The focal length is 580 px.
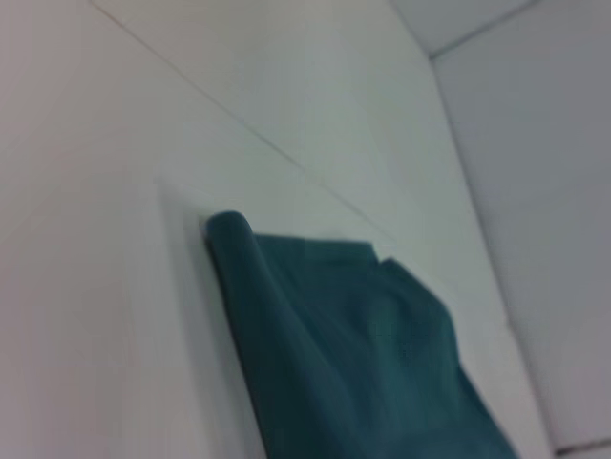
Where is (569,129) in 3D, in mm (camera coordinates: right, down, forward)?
(426, -163, 926)

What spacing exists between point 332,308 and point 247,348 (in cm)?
10.3

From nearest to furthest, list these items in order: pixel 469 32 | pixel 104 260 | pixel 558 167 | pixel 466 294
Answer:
pixel 104 260
pixel 466 294
pixel 558 167
pixel 469 32

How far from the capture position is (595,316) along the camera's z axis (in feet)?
2.694

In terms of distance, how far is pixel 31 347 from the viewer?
0.723 ft

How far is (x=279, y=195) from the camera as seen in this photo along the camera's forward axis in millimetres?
430

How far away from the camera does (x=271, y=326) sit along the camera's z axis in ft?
1.027

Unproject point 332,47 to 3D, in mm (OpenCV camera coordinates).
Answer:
(39, -215, 676)

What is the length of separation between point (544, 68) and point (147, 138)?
0.859 m

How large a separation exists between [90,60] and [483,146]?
0.831 meters

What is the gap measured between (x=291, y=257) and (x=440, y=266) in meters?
0.354

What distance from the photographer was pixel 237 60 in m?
0.458

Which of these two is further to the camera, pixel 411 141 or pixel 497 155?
pixel 497 155

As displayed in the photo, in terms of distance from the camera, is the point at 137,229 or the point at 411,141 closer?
the point at 137,229

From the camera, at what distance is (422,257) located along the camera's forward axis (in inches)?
26.11

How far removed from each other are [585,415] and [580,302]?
0.155 meters

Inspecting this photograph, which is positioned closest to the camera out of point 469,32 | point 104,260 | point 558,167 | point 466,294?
point 104,260

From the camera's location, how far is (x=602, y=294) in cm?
82.3

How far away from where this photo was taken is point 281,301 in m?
0.325

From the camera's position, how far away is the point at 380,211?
604mm

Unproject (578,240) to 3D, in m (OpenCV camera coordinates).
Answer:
(0.412, 0.011, 0.867)

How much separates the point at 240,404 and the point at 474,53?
3.151ft

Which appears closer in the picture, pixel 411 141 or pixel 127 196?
pixel 127 196
